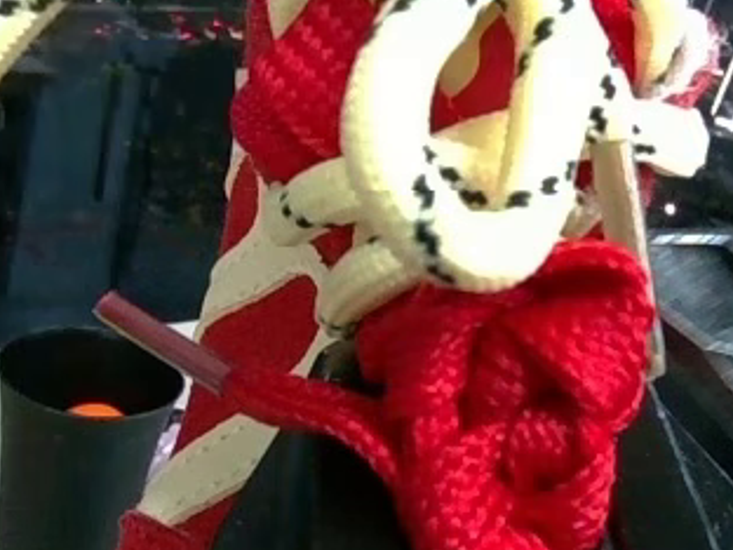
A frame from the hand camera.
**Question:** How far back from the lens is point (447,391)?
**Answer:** 63 millimeters, roughly.

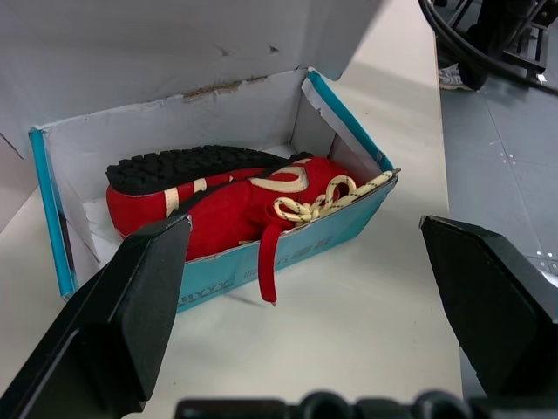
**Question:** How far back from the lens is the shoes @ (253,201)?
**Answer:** 208 millimeters, roughly.

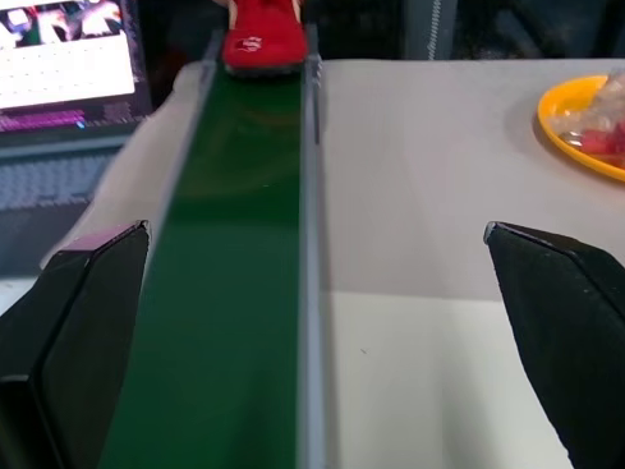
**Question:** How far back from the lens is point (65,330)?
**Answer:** 64 millimeters, roughly.

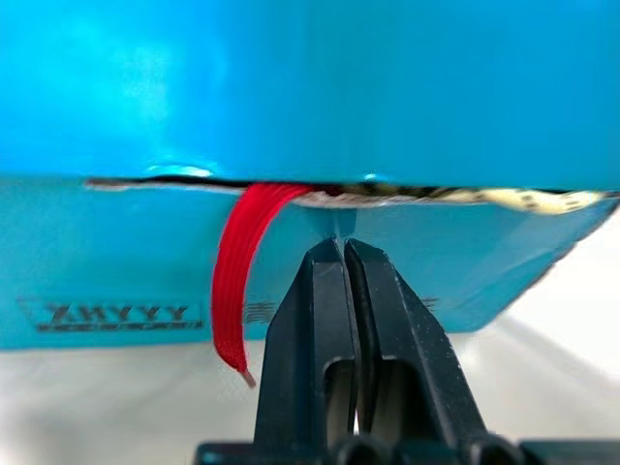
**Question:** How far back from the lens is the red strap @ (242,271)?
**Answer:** 92 millimeters, roughly.

